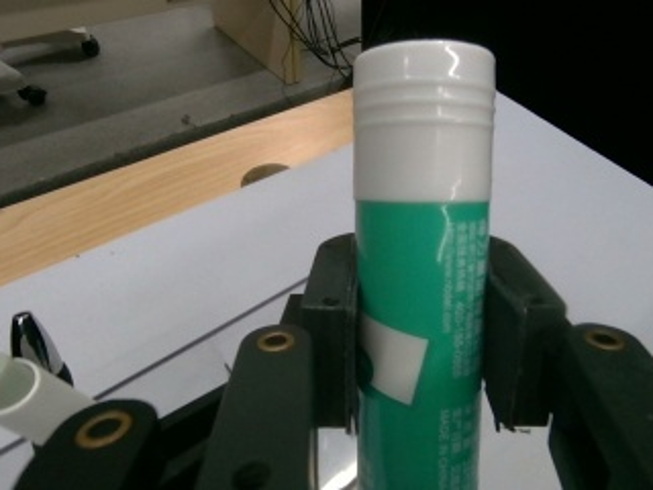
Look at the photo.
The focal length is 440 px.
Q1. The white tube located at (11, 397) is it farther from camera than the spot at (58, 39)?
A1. Nope.

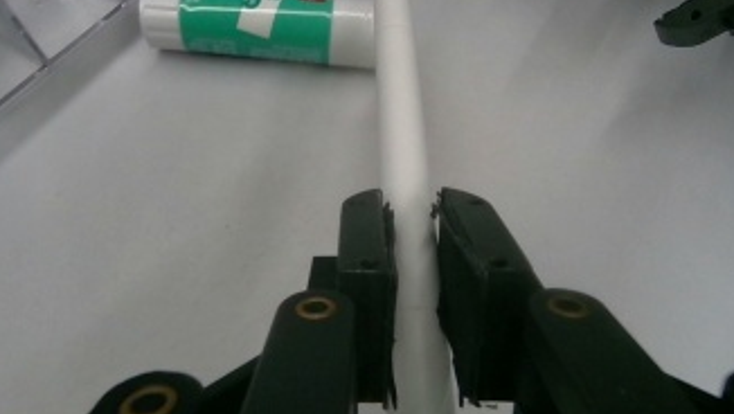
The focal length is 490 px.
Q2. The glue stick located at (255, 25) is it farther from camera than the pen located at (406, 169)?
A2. Yep.

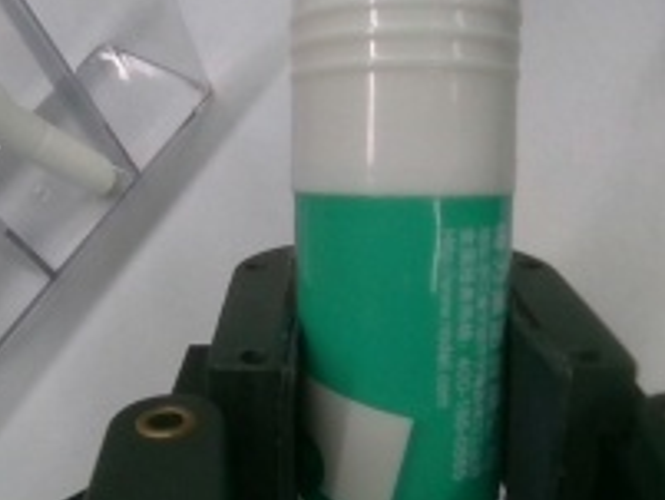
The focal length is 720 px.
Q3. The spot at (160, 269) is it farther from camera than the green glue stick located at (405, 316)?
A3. Yep.

